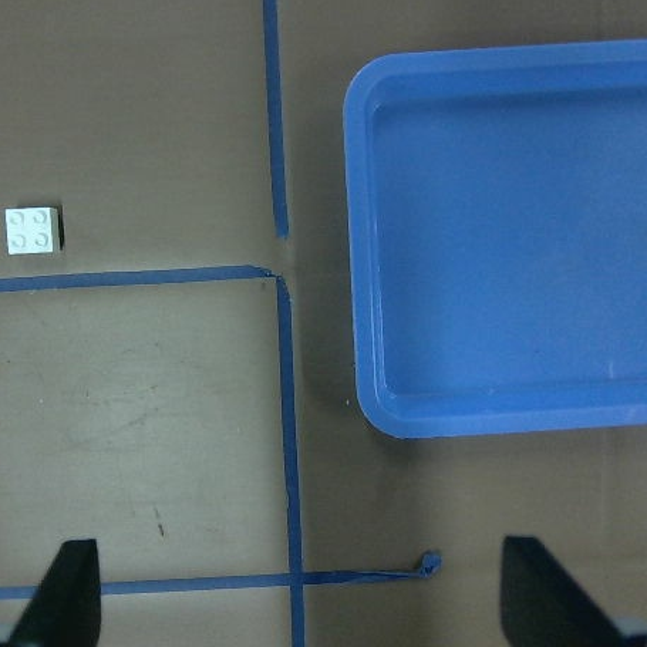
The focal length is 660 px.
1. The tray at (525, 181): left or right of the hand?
right
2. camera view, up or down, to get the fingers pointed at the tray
up
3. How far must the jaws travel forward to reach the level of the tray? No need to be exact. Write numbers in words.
thirty-four centimetres
